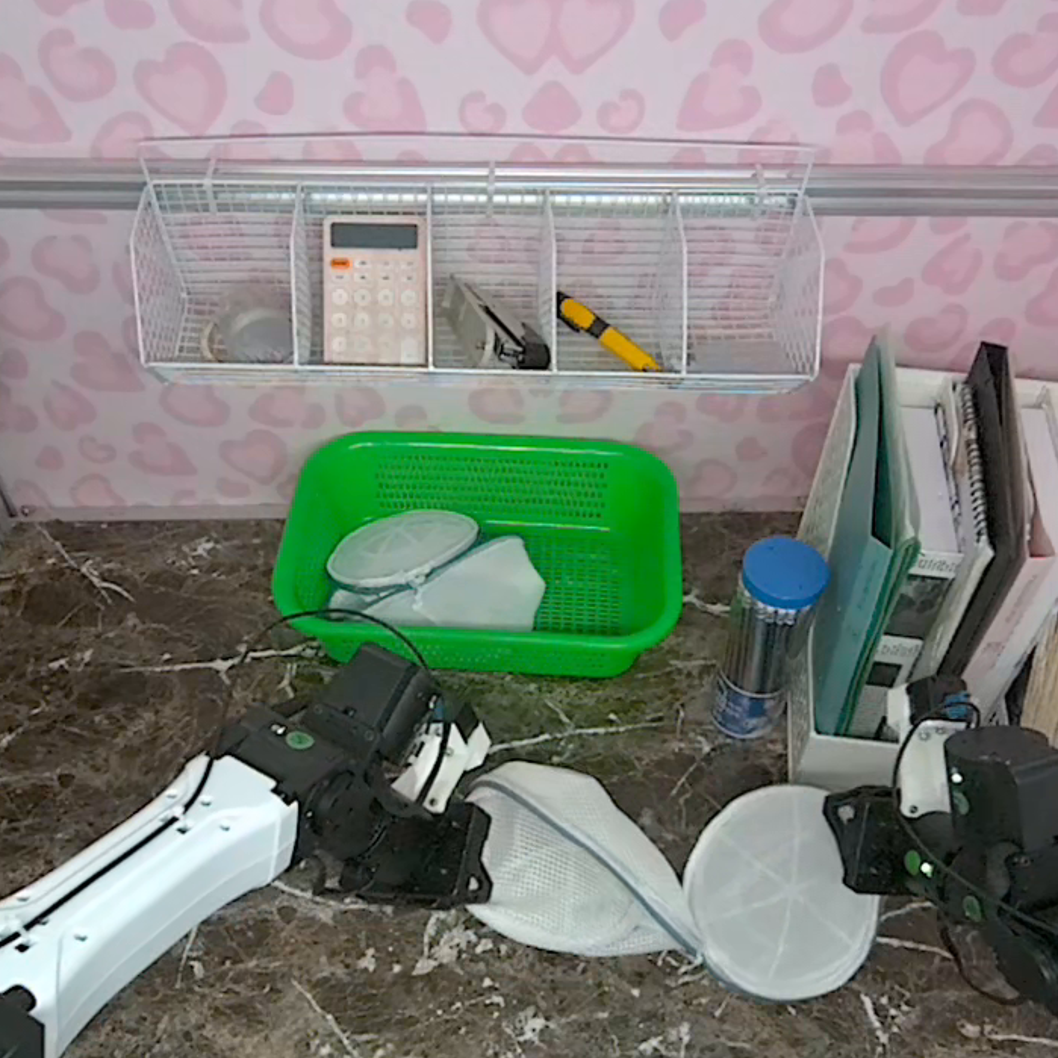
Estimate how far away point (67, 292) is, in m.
1.07
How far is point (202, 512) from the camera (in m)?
1.26
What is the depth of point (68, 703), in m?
1.08
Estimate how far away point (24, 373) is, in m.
1.14
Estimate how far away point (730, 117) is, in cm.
94.7
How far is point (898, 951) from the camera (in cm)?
91.8
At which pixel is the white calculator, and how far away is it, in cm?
(376, 314), 96.4 cm
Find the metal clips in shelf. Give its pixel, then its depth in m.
(488, 336), 0.909 m
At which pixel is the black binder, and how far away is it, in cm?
(995, 409), 86.5 cm
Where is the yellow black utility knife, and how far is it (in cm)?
(574, 312), 100.6 cm
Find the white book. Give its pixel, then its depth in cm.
(1048, 479), 89.0 cm
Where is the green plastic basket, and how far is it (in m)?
(538, 550), 1.199 m
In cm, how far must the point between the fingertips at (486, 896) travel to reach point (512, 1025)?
12.6
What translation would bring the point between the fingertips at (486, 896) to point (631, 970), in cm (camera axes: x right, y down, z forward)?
11.7, 8.0, 7.9
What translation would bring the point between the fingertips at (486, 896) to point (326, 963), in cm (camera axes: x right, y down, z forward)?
-12.9, 7.7, 8.8
